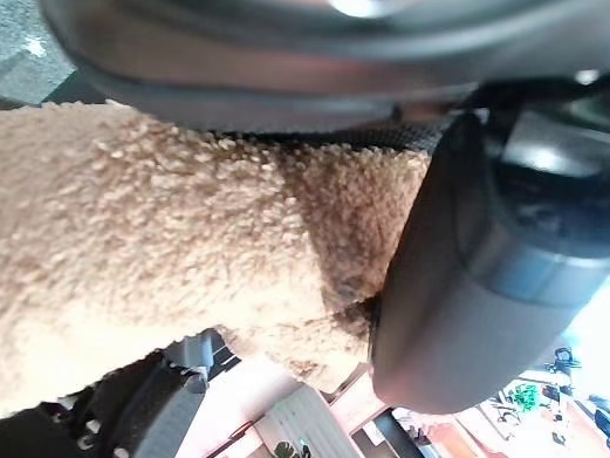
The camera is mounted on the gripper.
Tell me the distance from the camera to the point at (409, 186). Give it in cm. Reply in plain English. In this image, the depth of the point at (409, 186) is roughly 7.9 cm.
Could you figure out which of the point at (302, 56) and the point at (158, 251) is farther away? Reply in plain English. Of the two, the point at (302, 56) and the point at (158, 251), the farther is the point at (158, 251).
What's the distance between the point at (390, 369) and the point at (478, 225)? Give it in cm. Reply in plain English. The actual distance between the point at (390, 369) and the point at (478, 225) is close to 4.2 cm.
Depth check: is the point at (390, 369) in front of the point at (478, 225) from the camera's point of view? no
